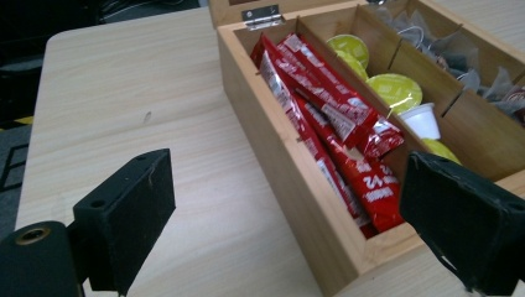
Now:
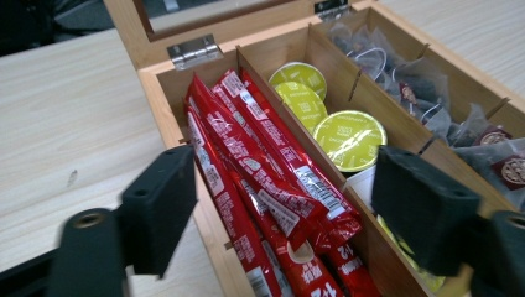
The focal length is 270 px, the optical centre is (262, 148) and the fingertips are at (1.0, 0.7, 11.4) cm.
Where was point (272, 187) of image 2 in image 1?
[334, 102]
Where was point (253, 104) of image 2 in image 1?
[312, 56]
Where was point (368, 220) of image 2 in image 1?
[410, 137]
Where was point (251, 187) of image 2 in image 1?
[314, 107]
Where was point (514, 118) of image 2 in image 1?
out of view
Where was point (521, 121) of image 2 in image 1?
out of view
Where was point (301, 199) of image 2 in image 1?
[358, 110]
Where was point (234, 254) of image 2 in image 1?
[304, 146]
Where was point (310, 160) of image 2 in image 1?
[360, 96]
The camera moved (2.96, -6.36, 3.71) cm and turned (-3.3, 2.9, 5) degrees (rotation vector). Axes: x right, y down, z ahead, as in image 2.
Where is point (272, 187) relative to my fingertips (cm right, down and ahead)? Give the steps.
In image 1: (334, 102)
Lens distortion: small
With the camera's turn undone = (334, 102) rotated by (3.3, -2.9, -5) degrees = (315, 81)
Parallax in y = 81 − 187 = -106 px
Pixels from centre = 81 − 148 = -67 px
Depth = (focal length × move down − pixels from centre × move ahead) / parallax = (270 × (-6.36) − (-67) × 3.71) / (-106) = (-1717.2 − (-248.57)) / (-106) = -1468.63 / (-106) = 13.9 cm
Right of the camera = (x − centre x) × depth / focal length = (272 − 262) × 13.9 / 270 = 0.5 cm
Down from the camera = (y − centre y) × depth / focal length = (187 − 148) × 13.9 / 270 = 2.0 cm
From the fingertips = (right, down, depth) − fingertips = (0.5, 2.0, 13.9) − (1.0, 0.7, 11.4) = (-0.5, 1.3, 2.5) cm
Is that point where the fingertips would close? no
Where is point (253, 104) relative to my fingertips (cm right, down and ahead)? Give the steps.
In image 1: (312, 56)
Lens distortion: small
With the camera's turn undone = (312, 56) rotated by (3.3, -2.9, -5) degrees = (290, 36)
Parallax in y = 36 − 104 = -68 px
Pixels from centre = 36 − 148 = -112 px
Depth = (focal length × move down − pixels from centre × move ahead) / parallax = (270 × (-6.36) − (-112) × 3.71) / (-68) = (-1717.2 − (-415.52)) / (-68) = -1301.68 / (-68) = 19.1 cm
Right of the camera = (x − centre x) × depth / focal length = (253 − 262) × 19.1 / 270 = -0.6 cm
Down from the camera = (y − centre y) × depth / focal length = (104 − 148) × 19.1 / 270 = -3.1 cm
From the fingertips = (right, down, depth) − fingertips = (-0.6, -3.1, 19.1) − (1.0, 0.7, 11.4) = (-1.6, -3.8, 7.7) cm
Is that point where the fingertips would close? no
